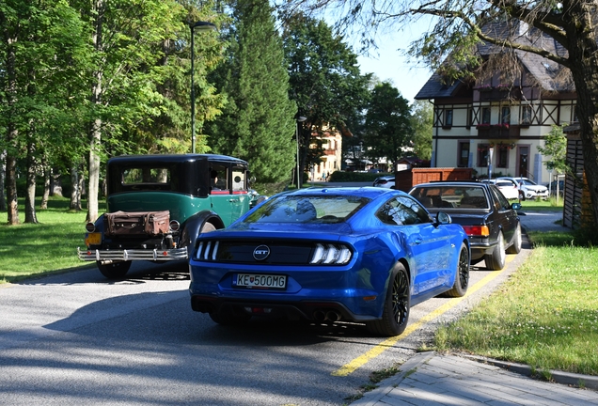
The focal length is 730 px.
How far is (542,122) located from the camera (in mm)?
60906

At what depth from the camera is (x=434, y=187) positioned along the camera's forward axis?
1321 cm

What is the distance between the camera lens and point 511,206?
14625mm

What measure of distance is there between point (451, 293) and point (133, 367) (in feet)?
16.3

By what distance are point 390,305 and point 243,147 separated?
47006 millimetres

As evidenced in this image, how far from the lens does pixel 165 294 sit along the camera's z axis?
32.7ft

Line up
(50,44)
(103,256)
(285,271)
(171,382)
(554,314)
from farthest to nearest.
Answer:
1. (50,44)
2. (103,256)
3. (554,314)
4. (285,271)
5. (171,382)

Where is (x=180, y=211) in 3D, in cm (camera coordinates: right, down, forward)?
(-192, 14, 1175)

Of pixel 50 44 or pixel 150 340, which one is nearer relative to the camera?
pixel 150 340

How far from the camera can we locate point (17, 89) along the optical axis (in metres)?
23.8

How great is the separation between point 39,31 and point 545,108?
156 ft

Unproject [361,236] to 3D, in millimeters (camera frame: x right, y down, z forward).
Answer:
(574, 307, 6676)

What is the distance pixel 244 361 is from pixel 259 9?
7.04 metres

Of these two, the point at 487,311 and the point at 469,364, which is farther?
the point at 487,311

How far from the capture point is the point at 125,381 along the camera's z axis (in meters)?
5.49

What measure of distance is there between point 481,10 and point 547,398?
865cm

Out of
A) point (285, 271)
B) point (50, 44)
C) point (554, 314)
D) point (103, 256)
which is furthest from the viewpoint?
point (50, 44)

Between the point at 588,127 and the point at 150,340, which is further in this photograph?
the point at 588,127

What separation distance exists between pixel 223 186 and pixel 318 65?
5921 centimetres

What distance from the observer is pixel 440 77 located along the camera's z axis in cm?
1622

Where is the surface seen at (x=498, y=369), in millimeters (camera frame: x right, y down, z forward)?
(1562, 1305, 5680)

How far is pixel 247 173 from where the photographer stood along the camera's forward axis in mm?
14453

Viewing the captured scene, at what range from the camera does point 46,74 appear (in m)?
24.5
